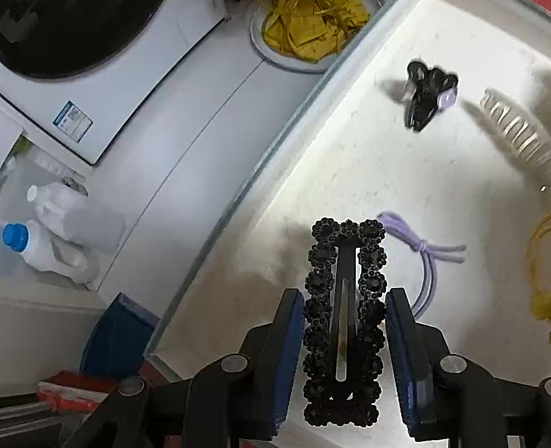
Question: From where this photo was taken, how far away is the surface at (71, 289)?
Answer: about 72.5cm

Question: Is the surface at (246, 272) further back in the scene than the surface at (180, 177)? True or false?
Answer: false

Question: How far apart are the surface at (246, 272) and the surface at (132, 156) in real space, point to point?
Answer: about 83.3cm

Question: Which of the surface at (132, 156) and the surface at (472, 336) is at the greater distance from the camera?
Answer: the surface at (132, 156)

